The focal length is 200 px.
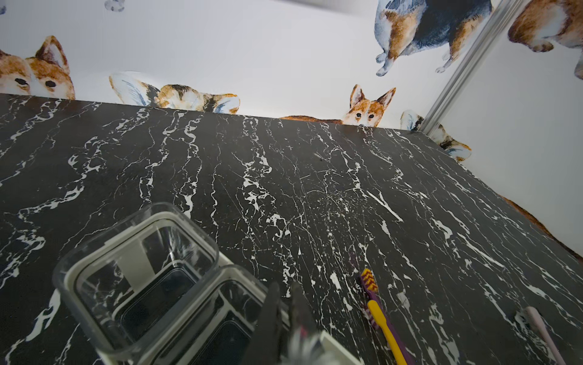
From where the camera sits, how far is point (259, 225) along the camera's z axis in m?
0.303

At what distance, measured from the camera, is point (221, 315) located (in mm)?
200

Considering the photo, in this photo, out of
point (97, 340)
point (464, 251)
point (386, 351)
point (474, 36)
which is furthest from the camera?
point (474, 36)

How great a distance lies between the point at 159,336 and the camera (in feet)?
0.390

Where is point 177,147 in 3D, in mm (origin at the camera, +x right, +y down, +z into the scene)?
(-205, -54, 390)

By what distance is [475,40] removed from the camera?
573 millimetres

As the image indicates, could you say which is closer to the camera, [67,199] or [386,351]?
[386,351]

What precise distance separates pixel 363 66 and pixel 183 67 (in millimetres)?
464

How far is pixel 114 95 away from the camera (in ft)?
1.566

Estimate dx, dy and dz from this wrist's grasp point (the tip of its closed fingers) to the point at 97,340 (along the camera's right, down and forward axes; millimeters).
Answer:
(-103, 33, 17)

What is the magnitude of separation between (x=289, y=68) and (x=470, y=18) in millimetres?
494

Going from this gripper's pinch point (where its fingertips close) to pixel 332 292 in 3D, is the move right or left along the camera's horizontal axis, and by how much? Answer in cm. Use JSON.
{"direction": "right", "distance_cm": 5.9}

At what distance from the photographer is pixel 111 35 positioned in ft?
1.369

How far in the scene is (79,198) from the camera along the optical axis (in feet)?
0.909

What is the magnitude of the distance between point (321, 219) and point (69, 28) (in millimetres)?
590

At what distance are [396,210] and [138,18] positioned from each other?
621mm

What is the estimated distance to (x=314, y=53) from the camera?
0.517 meters

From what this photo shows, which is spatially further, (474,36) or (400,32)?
(474,36)

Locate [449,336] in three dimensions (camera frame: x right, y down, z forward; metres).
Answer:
(0.197, 0.177, 0.244)

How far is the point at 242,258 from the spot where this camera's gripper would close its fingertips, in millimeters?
182

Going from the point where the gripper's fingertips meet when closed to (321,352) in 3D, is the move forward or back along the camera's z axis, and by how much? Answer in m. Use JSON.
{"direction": "back", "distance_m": 0.027}

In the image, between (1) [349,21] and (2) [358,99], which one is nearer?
(1) [349,21]

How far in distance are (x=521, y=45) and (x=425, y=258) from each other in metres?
0.585

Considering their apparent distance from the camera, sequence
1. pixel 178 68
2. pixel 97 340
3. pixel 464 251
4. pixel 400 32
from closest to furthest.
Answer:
pixel 97 340
pixel 464 251
pixel 178 68
pixel 400 32

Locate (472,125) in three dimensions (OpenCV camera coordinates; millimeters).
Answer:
(553, -145, 602)

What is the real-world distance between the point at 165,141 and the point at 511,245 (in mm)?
680

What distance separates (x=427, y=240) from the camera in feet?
1.137
